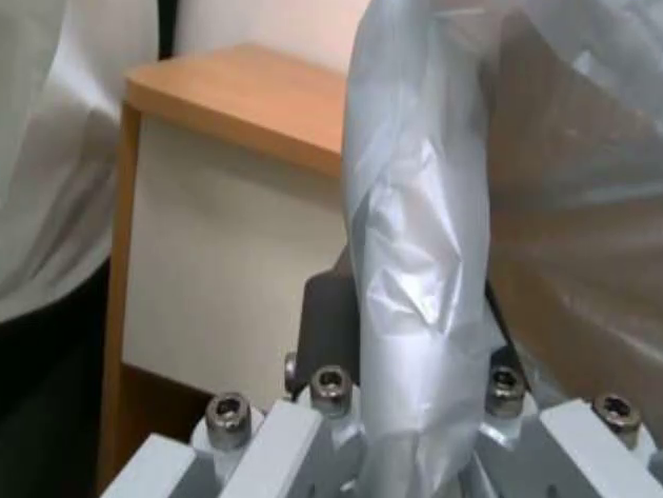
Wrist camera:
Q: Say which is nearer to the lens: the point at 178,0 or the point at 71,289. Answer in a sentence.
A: Weighing the point at 178,0 against the point at 71,289 for camera distance, the nearer is the point at 71,289.
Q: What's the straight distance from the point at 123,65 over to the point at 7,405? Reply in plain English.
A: Straight-line distance, the point at 123,65 to the point at 7,405: 23.9 cm.
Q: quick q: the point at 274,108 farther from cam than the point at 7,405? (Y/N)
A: N.
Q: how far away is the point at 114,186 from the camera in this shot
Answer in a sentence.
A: The depth at the point at 114,186 is 47.9 cm.
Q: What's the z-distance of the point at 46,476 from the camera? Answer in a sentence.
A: The point at 46,476 sits 52.6 cm from the camera.
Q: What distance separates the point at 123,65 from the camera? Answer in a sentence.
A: The camera sees the point at 123,65 at a depth of 45.4 cm.
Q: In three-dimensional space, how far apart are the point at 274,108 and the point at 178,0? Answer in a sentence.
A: A string stretched from the point at 274,108 to the point at 178,0 would measure 34.1 cm.
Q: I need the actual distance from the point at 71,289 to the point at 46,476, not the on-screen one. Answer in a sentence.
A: The point at 46,476 lies at a distance from the point at 71,289 of about 20.8 cm.
